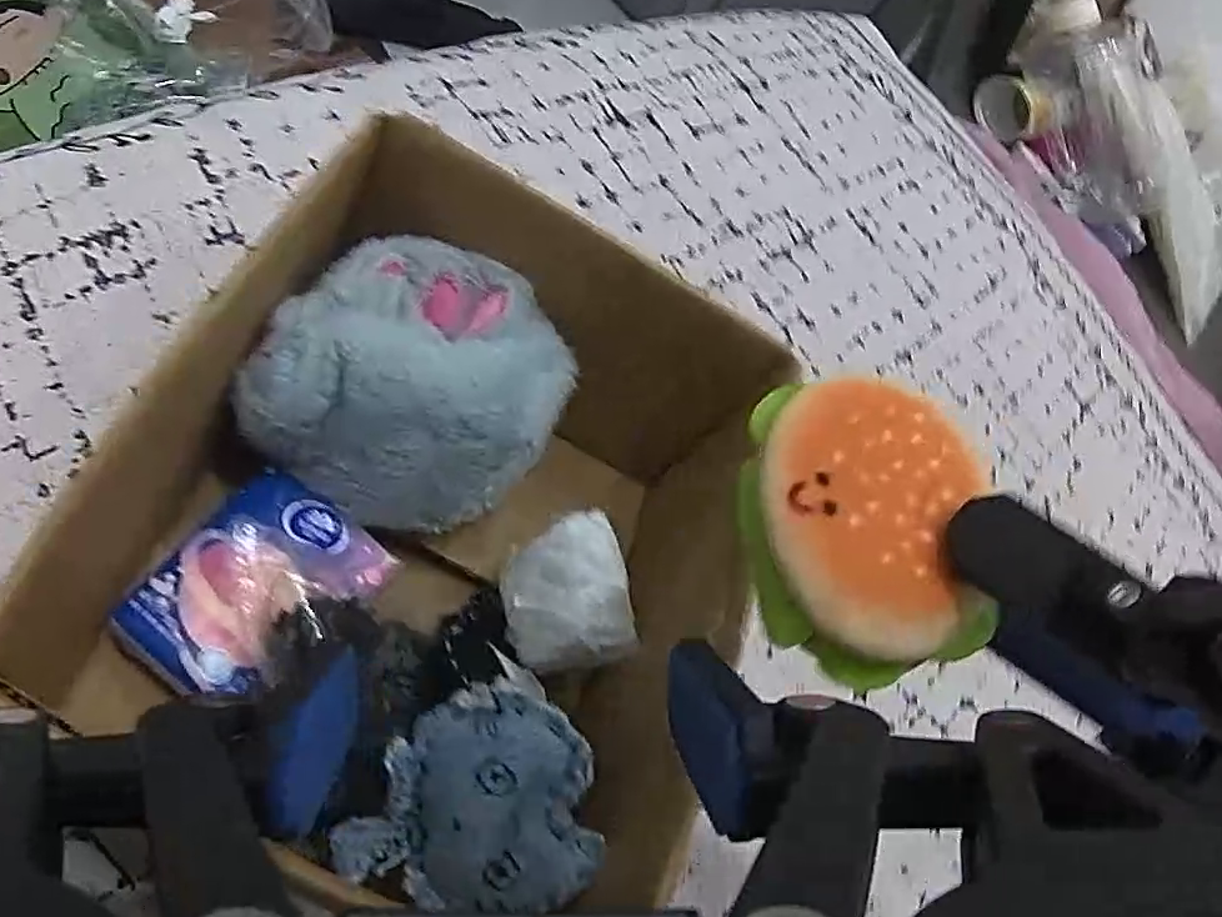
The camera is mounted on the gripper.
Input: If you crop this photo from the top edge downward, is the blue packet seen at (278, 549) the last of the two to be cut away, compared with the large grey-blue plush seen at (410, 385)?
Output: yes
Input: If you ran np.flipud on the photo, which side would the large grey-blue plush seen at (410, 385) appear on, right or left?
Output: left
Input: Horizontally in the camera view, the space between the blue packet seen at (278, 549) and the small blue plush seen at (494, 773) lies on which side of the blue packet seen at (278, 549), right or left?
Output: right
Input: Suppose this picture is shown in an ordinary, unmirrored preview. Does the small blue plush seen at (494, 773) appear on the right or left side of the blue packet seen at (278, 549)?
Output: right
